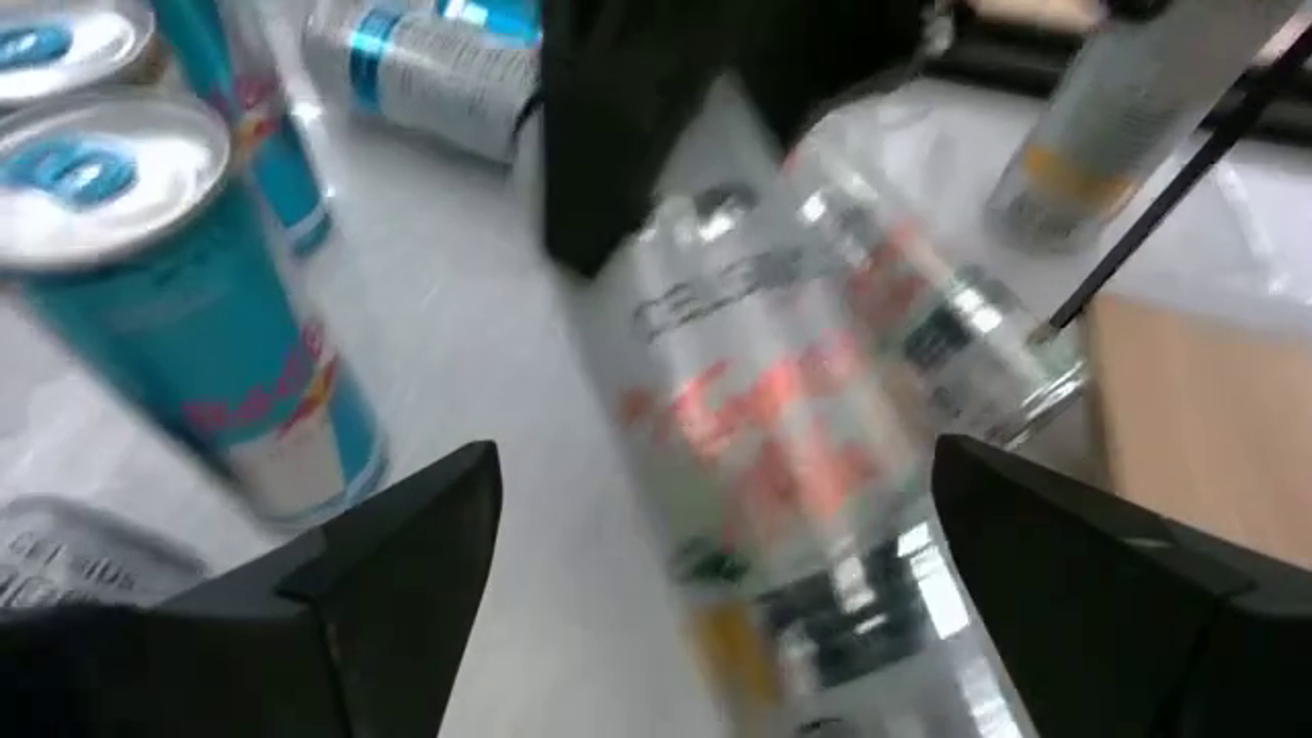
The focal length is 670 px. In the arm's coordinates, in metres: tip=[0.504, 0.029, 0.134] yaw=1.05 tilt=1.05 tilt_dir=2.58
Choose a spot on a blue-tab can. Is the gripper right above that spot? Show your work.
Blue-tab can: pixel (144, 259)
Spot straight below the gripper: (716, 480)
Error right in the image ≈ -0.108 m
Error up in the image ≈ 0.042 m
Image right, in the arm's axes = (cos(yaw), sin(yaw)) = (cos(1.05), sin(1.05)) = (0.498, 0.867)
Image up, in the arm's axes = (-sin(yaw), cos(yaw)) = (-0.867, 0.498)
Move = error right × image right + error up × image up = -0.108 × (0.498, 0.867) + 0.042 × (-0.867, 0.498) = (-0.090, -0.073) m
Goal = tip + move = (0.504, 0.029) + (-0.090, -0.073) = (0.414, -0.044) m
Length of the move = √((-0.090)² + (-0.073)²) = 0.116 m
Lined up (within 0.02 m)? 0.116 ≥ 0.02, so no
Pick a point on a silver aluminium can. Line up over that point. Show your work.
Silver aluminium can: pixel (425, 72)
Spot straight below the gripper: (716, 480)
Error right in the image ≈ -0.110 m
Error up in the image ≈ 0.242 m
Image right, in the arm's axes = (cos(yaw), sin(yaw)) = (cos(1.05), sin(1.05)) = (0.498, 0.867)
Image up, in the arm's axes = (-sin(yaw), cos(yaw)) = (-0.867, 0.498)
Move = error right × image right + error up × image up = -0.110 × (0.498, 0.867) + 0.242 × (-0.867, 0.498) = (-0.265, 0.025) m
Goal = tip + move = (0.504, 0.029) + (-0.265, 0.025) = (0.239, 0.054) m
Length of the move = √((-0.265)² + 0.025²) = 0.266 m
Lined up before moving (within 0.02 m)? 0.266 ≥ 0.02, so no
